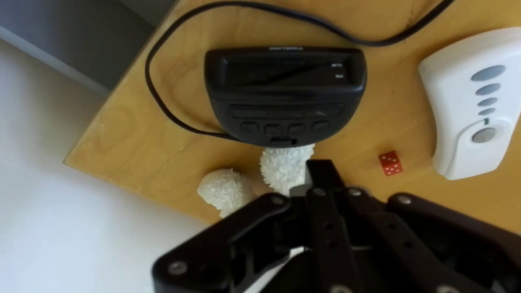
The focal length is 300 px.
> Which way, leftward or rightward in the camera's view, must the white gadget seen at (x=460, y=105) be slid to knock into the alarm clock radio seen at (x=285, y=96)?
leftward
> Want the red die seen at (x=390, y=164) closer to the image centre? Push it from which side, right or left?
right
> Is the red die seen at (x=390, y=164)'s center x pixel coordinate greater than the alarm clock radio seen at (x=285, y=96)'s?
yes
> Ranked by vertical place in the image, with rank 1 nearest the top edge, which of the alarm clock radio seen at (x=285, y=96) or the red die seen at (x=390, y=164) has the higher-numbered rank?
the red die
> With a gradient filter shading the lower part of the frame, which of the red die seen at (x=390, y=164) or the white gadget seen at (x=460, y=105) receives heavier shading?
the red die
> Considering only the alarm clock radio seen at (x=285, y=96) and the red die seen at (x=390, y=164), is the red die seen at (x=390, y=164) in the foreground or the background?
the background
